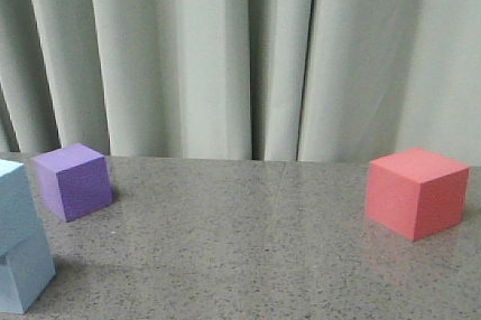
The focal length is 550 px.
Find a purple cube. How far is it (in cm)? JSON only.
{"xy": [72, 173], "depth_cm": 58.1}
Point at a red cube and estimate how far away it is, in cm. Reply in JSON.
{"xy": [416, 185], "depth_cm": 48.5}
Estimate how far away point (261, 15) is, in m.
0.636
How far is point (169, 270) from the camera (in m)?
0.500
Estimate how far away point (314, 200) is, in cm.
59.2
